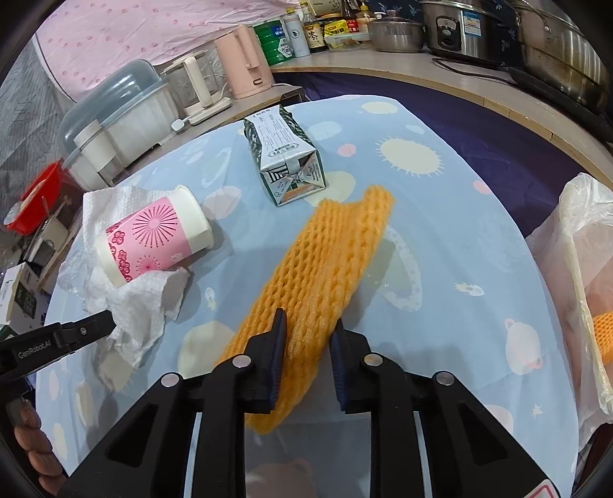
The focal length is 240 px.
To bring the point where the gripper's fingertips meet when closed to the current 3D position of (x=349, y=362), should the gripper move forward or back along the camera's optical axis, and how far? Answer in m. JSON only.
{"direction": "back", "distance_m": 0.052}

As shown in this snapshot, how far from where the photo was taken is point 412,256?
5.72 inches

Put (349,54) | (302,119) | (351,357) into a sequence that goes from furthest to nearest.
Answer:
(349,54) > (302,119) > (351,357)

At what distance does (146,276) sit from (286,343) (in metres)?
0.107

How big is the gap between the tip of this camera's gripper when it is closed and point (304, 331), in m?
0.030

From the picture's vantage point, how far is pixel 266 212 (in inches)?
7.72

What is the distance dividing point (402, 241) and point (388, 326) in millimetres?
61

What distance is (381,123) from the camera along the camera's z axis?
0.817 ft

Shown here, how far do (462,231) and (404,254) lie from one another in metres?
0.053

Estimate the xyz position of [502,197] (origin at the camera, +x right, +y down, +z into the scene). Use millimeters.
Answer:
(394, -122, 351)

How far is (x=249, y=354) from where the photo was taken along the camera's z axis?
84 millimetres

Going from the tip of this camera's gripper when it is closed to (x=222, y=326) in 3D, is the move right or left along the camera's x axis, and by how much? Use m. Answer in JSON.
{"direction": "left", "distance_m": 0.057}

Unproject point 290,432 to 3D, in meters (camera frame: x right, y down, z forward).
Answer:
(-0.009, 0.092, 0.100)

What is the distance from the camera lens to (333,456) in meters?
0.089

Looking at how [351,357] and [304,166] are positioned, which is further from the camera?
[304,166]

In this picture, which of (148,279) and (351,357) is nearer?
(351,357)

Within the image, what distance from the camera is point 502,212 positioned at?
0.491 ft

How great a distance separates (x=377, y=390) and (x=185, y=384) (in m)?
0.064

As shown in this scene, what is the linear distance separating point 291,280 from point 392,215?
3.59 inches

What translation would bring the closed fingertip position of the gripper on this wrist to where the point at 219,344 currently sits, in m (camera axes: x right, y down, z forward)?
(-0.058, 0.019, 0.008)

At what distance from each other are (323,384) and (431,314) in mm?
72

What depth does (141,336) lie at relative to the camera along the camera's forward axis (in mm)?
134

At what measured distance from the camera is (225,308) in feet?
0.496

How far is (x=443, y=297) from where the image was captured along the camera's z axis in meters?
0.125

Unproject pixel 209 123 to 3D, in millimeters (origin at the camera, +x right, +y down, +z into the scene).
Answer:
(-265, -360, 523)

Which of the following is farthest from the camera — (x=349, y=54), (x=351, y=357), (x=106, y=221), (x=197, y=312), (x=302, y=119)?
(x=349, y=54)
